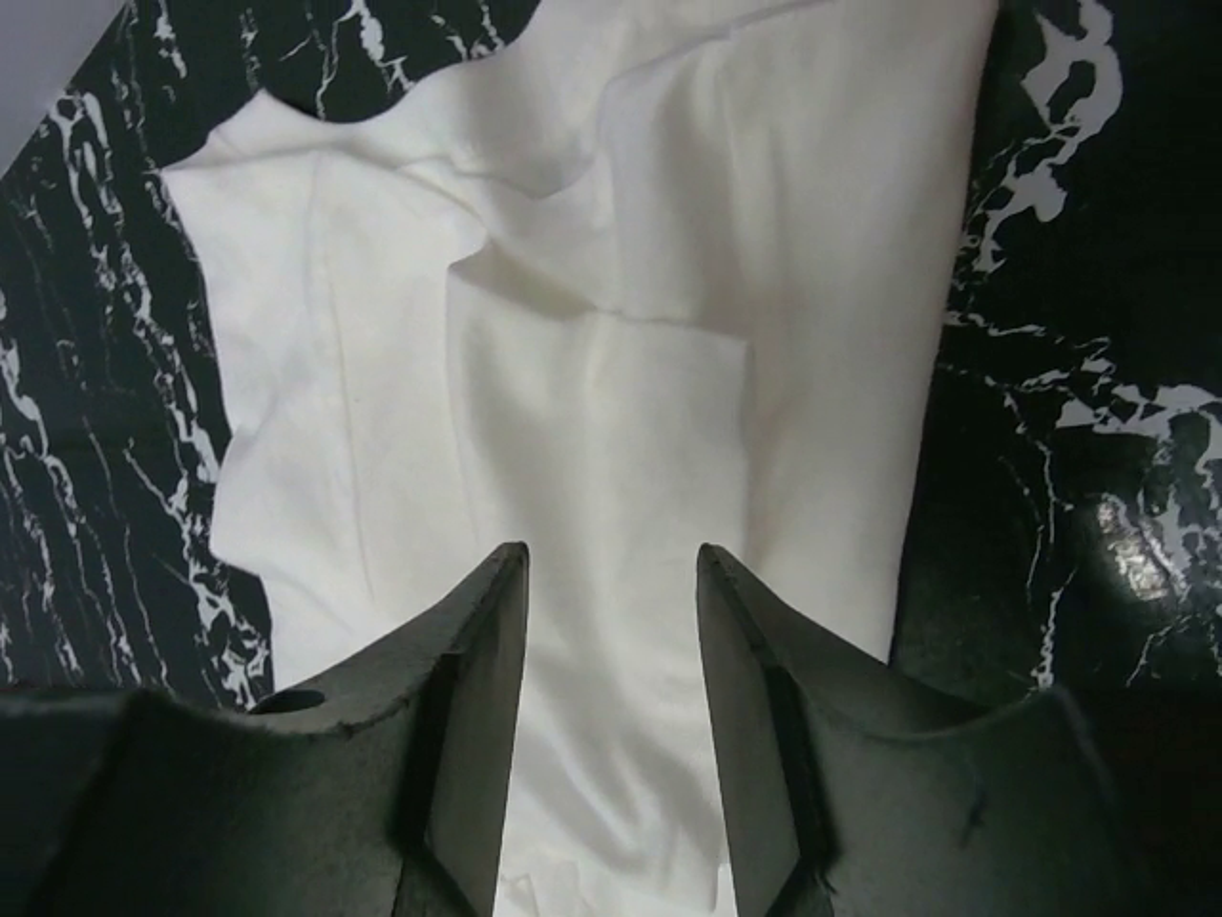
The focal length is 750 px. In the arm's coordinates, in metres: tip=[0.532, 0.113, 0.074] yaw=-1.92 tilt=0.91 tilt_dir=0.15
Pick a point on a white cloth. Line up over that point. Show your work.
White cloth: pixel (596, 304)
Where the gripper would land: (700, 530)
Gap right in the image ≈ -0.027 m
Gap up in the image ≈ 0.056 m
Image right, in the arm's axes = (cos(yaw), sin(yaw)) = (cos(-1.92), sin(-1.92)) = (-0.342, -0.940)
Image up, in the arm's axes = (-sin(yaw), cos(yaw)) = (0.940, -0.342)
Move = gap right * image right + gap up * image up = -0.027 * (-0.342, -0.940) + 0.056 * (0.940, -0.342) = (0.062, 0.006) m
Goal = tip + move = (0.532, 0.113) + (0.062, 0.006) = (0.594, 0.119) m
Length of the move = sqrt(0.062^2 + 0.006^2) = 0.062 m
Already lined up (within 0.02 m)? 0.062 >= 0.02, so no
